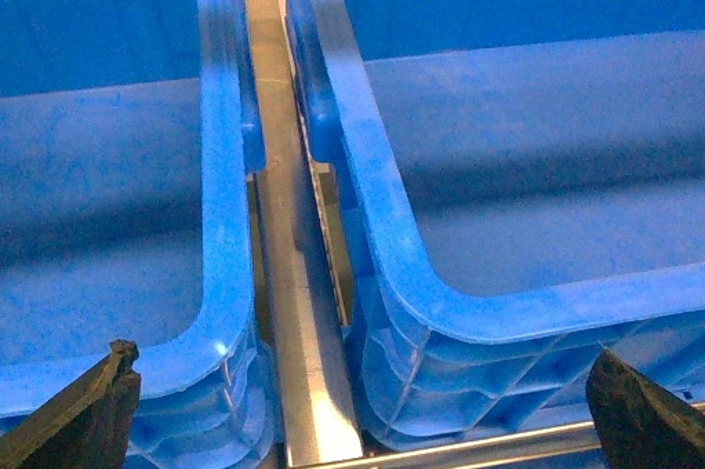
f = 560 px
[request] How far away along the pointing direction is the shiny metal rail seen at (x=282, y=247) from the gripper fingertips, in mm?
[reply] Approx. 227 mm.
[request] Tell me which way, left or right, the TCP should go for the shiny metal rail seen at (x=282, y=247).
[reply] Going by the photo, left.
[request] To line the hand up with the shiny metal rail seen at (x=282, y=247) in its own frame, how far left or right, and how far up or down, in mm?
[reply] Go 33 mm to the left and 106 mm down.
